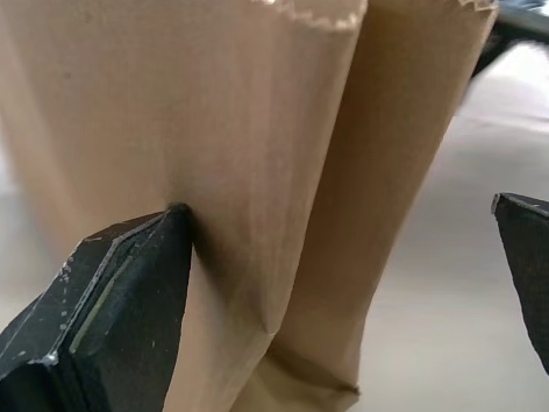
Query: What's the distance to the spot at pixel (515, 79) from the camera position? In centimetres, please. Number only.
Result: 40.3
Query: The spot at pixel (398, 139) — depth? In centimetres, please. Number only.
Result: 7.8
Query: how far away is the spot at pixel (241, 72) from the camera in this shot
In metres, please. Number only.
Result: 0.067
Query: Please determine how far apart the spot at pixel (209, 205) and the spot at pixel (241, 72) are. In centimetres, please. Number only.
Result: 2.9
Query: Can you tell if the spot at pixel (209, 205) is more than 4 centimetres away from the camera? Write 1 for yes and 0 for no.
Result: 1
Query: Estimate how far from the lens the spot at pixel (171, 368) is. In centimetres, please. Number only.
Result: 8.1
